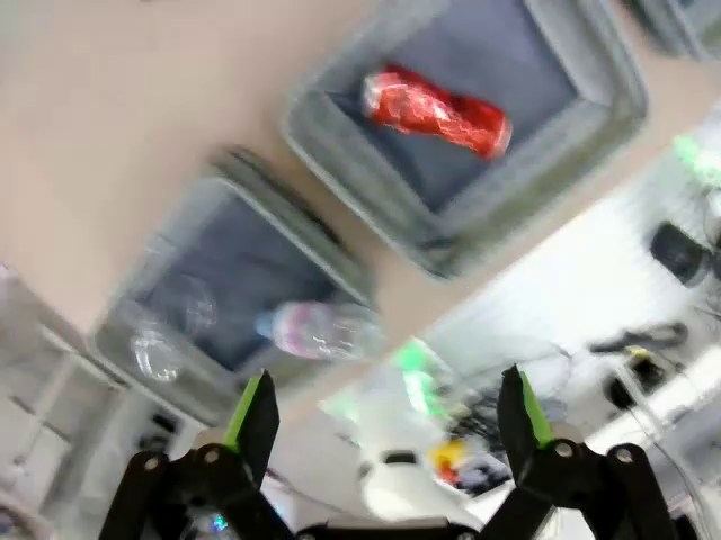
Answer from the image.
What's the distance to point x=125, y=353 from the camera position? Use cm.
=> 43.1 cm
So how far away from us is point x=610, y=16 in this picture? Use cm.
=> 24.8 cm
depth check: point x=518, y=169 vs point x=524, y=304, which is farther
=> point x=524, y=304
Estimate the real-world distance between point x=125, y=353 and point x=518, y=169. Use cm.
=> 49.6 cm
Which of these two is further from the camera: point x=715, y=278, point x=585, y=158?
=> point x=715, y=278
